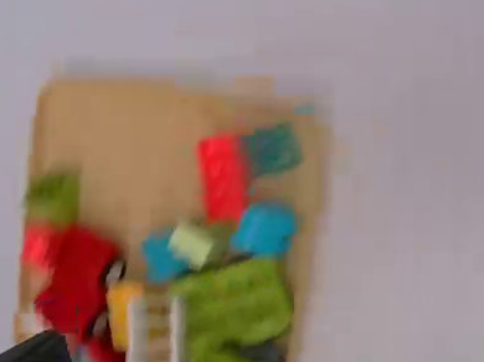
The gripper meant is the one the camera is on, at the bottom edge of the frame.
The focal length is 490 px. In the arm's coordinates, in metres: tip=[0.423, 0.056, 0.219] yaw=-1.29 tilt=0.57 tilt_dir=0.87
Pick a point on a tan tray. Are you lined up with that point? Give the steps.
Tan tray: at (133, 124)
Going straight down, the gripper lands at: (430, 234)
Offset right in the picture ≈ -0.234 m
Offset up in the picture ≈ 0.084 m
Picture right, in the arm's axes = (cos(yaw), sin(yaw)) = (cos(-1.29), sin(-1.29)) = (0.277, -0.961)
Picture up, in the arm's axes = (-sin(yaw), cos(yaw)) = (0.961, 0.277)
Move = offset right × picture right + offset up × picture up = -0.234 × (0.277, -0.961) + 0.084 × (0.961, 0.277) = (0.016, 0.248) m
Target = tip + move = (0.423, 0.056) + (0.016, 0.248) = (0.439, 0.304) m
Distance to move = √(0.016² + 0.248²) = 0.249 m
Lined up (within 0.02 m)? 0.249 ≥ 0.02, so no
